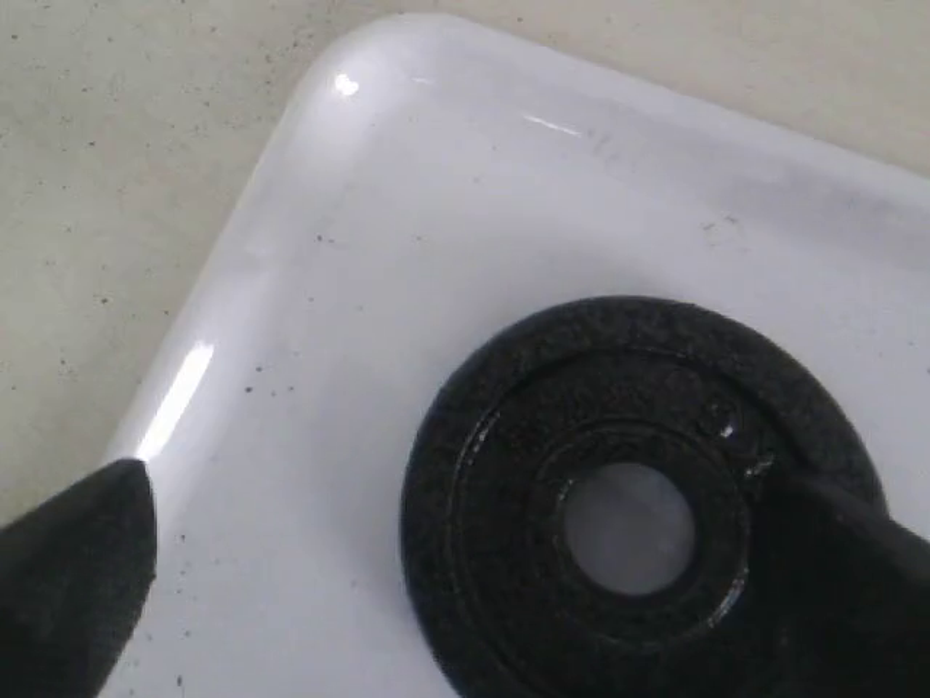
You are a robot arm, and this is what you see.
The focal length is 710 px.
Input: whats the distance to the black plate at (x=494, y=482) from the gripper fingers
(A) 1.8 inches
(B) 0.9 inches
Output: (B)
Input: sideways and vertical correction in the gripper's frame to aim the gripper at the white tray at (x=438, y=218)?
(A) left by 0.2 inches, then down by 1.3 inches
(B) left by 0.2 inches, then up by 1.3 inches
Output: (B)
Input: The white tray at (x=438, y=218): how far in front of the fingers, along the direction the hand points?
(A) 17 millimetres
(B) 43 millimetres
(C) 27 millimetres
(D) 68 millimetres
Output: (D)
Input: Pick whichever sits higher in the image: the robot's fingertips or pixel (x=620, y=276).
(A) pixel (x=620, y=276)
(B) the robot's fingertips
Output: (A)
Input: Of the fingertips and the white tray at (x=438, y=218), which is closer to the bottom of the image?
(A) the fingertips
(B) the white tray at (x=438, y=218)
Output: (A)
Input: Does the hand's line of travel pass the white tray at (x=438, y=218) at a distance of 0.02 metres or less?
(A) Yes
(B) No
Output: (B)
